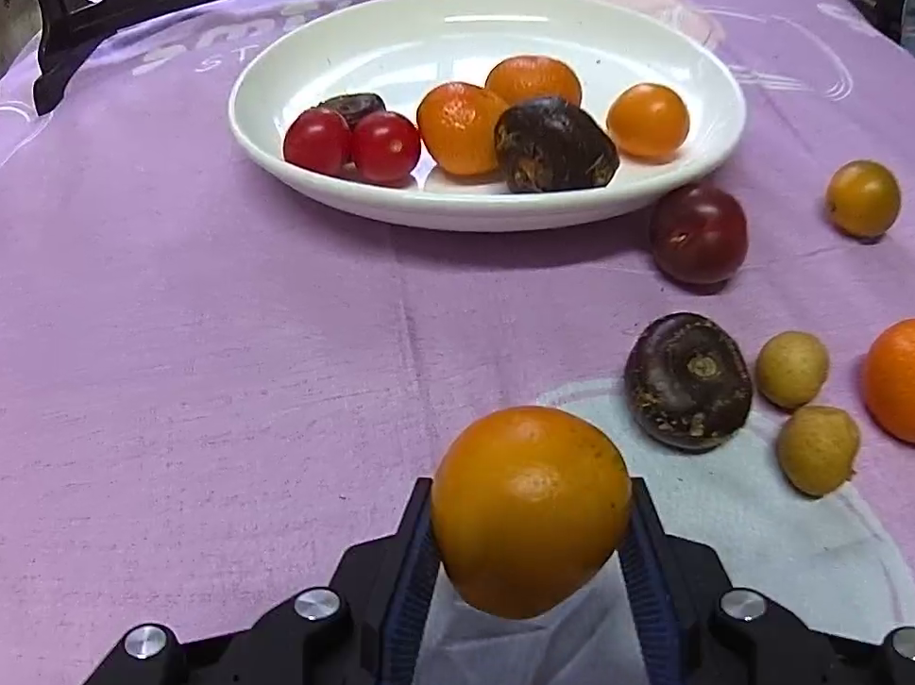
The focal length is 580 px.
If the image were rotated 180 degrees, which side of the dark red fruit at pixel [696, 224] would the orange-yellow fruit at pixel [533, 488] be on, left or right? right
To shift a digital zoom from framing the dark red fruit at pixel [696, 224] to framing the orange-yellow fruit at pixel [533, 488], which horizontal direction must the view pan in the image, left or right? left
If this photo were flipped horizontally, which side would the purple cloth at pixel [109, 385] be on, left or right? right
